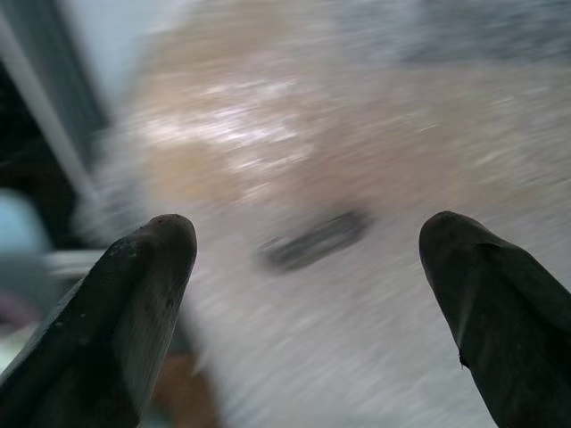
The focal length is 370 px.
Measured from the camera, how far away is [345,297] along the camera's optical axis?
0.631 ft

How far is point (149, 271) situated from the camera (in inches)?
2.77

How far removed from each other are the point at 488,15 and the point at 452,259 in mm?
101

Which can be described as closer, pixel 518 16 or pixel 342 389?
pixel 518 16

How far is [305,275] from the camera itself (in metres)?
0.192

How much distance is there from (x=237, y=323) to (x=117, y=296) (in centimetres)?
17.3

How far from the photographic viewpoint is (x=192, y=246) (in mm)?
101

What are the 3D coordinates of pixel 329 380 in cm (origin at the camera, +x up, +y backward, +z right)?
(-10.7, -22.9, 2.6)

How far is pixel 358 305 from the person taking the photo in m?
0.193

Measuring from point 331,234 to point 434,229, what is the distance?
83mm

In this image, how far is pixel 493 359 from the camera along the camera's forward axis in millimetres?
70

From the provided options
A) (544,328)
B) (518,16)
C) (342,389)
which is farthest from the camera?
(342,389)

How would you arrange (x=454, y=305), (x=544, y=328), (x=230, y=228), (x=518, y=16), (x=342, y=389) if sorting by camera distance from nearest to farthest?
(x=544, y=328)
(x=454, y=305)
(x=518, y=16)
(x=230, y=228)
(x=342, y=389)

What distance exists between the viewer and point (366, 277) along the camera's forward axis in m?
0.182

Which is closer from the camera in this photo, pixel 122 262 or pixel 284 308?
pixel 122 262

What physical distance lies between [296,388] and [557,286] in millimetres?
210

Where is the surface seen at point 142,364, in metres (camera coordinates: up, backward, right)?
(-0.028, -0.066, -0.027)

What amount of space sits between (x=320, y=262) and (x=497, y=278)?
120mm

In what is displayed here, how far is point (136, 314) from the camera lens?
0.062 m

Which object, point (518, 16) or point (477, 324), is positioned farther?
point (518, 16)

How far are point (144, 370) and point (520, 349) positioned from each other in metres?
0.068

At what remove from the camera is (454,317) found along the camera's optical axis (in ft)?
0.274

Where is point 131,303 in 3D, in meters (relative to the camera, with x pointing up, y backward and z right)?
(-0.016, -0.061, -0.027)
